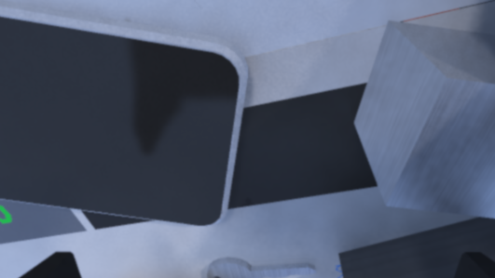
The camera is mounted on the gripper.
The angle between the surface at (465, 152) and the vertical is 90 degrees.
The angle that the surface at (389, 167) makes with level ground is 90 degrees.
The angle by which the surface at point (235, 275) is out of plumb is 90 degrees.
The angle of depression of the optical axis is 56 degrees.
